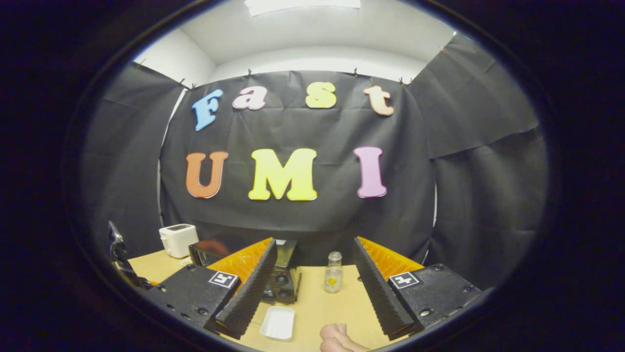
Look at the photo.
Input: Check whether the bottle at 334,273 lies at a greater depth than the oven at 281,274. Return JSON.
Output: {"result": true}
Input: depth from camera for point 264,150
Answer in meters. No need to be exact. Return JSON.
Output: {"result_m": 0.81}
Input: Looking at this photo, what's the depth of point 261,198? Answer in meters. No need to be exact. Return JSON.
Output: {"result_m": 0.77}
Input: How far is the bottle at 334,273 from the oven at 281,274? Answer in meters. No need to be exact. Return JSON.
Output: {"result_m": 0.18}
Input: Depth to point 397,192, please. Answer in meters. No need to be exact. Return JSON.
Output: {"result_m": 0.77}
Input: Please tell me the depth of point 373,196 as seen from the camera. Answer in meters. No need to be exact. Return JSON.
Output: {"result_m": 0.77}
